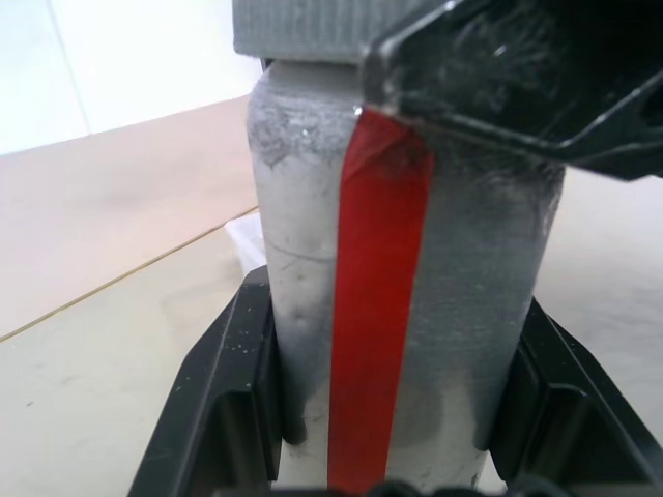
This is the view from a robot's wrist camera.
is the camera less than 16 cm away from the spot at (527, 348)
Yes

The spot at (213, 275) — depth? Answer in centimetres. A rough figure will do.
28 cm

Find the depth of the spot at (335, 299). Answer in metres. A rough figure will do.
0.06 m

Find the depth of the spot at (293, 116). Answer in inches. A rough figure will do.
2 in

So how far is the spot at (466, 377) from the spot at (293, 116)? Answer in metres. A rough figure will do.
0.05 m

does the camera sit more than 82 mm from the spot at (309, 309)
No

